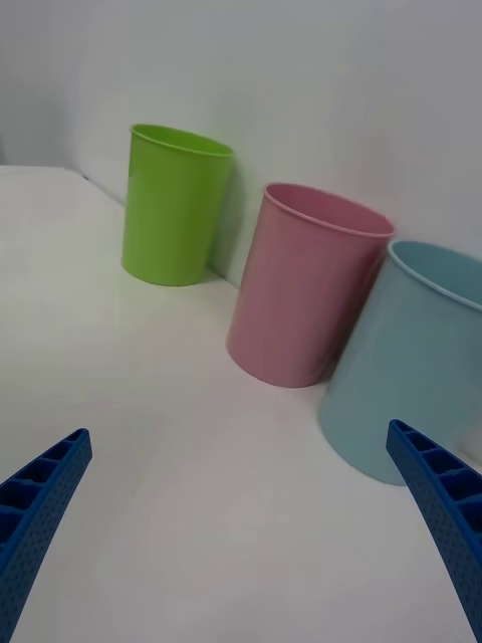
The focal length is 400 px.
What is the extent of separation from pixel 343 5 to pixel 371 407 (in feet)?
1.576

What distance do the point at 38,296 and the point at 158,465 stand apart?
0.317 m

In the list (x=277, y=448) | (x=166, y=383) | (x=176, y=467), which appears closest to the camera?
(x=176, y=467)

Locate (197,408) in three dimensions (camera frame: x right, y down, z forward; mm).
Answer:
(-45, 95, 448)

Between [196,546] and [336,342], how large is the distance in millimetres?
297

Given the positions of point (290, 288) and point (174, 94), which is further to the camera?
point (174, 94)

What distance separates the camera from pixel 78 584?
0.276 meters

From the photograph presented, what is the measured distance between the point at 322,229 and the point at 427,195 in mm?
166

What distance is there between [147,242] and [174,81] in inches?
12.69

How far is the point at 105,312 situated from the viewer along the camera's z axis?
55.5cm

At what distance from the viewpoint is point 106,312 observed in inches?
21.88

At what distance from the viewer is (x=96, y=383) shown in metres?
0.440

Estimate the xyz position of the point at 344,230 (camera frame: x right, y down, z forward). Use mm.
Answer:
(109, -95, 399)

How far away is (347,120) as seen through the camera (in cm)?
51.0

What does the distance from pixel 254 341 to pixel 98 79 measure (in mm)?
752

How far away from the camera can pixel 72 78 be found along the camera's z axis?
3.090ft

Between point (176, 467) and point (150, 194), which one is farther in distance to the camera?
point (150, 194)

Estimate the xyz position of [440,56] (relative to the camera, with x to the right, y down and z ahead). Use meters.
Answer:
(0.220, -0.290, 0.423)

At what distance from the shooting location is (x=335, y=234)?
1.316 feet

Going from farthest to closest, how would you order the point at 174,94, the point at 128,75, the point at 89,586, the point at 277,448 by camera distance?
the point at 128,75
the point at 174,94
the point at 277,448
the point at 89,586

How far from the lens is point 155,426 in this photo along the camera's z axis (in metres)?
0.412

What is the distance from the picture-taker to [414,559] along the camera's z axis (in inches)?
14.08
